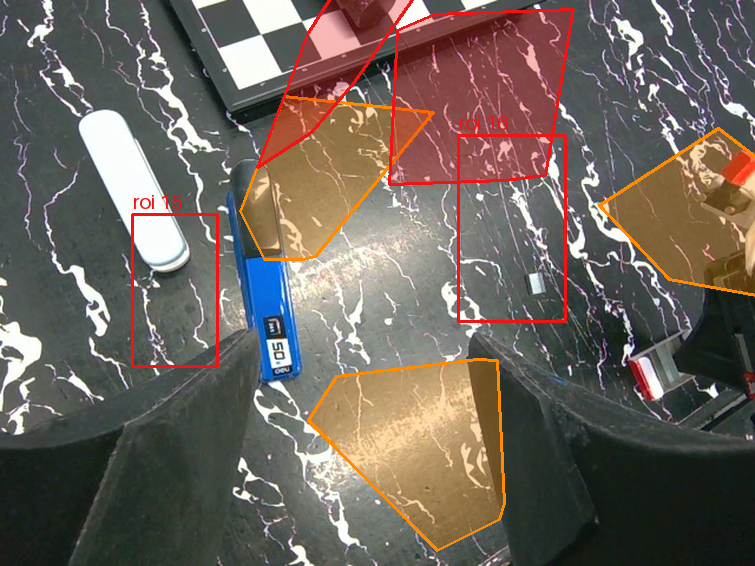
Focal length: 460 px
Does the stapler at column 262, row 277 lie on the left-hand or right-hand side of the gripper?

left

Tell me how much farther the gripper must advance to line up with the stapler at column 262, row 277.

11.5 centimetres

